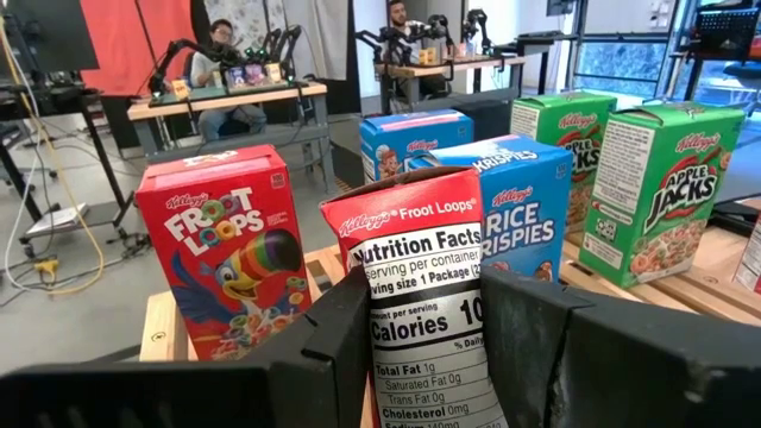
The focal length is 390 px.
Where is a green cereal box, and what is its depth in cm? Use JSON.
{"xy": [670, 142], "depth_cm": 23.1}
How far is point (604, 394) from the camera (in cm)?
4.8
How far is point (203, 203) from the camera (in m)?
0.181
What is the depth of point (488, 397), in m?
0.094
